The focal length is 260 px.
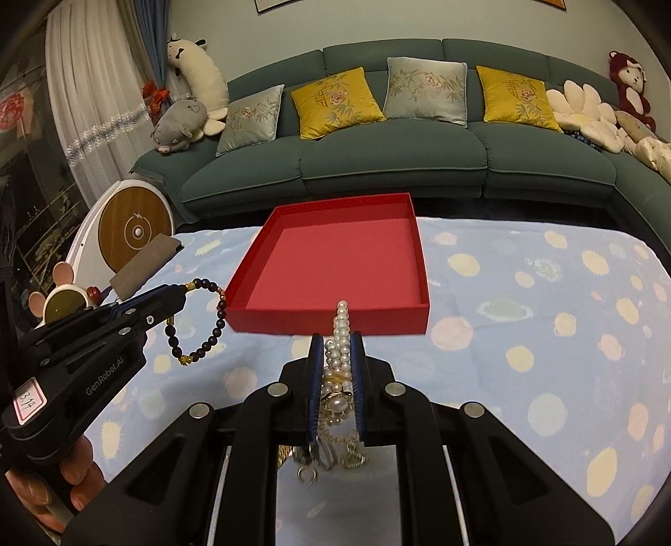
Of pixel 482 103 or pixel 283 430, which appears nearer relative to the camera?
pixel 283 430

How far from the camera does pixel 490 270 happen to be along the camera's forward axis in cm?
30.4

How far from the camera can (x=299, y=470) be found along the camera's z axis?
178 mm

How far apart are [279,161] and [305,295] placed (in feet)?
2.673

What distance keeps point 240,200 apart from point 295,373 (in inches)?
43.84

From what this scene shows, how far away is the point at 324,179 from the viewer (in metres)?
0.925

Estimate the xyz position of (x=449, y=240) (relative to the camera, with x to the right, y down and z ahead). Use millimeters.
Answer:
(174, -50, 366)

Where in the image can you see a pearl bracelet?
(342, 332)

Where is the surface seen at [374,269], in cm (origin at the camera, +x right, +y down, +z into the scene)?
(5.4, -0.5, 35.4)

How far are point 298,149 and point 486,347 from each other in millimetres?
1022

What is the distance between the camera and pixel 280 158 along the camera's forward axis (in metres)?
0.975

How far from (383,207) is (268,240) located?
0.657ft

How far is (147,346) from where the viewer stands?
32.1cm

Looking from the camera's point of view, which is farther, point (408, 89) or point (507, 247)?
point (408, 89)

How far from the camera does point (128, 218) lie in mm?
894

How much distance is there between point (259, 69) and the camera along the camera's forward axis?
1244mm

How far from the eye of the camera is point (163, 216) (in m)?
1.104

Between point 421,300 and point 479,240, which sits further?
point 479,240
